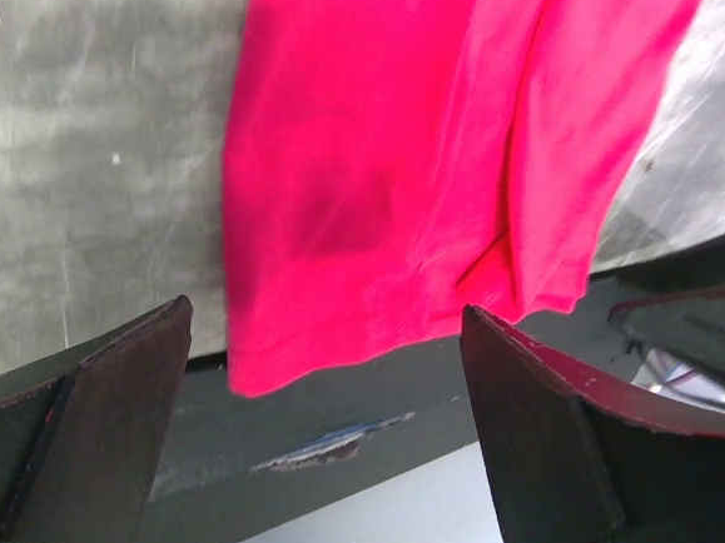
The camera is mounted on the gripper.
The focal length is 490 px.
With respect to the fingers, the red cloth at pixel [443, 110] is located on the right.
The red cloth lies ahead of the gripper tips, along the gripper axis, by 0.078 m.
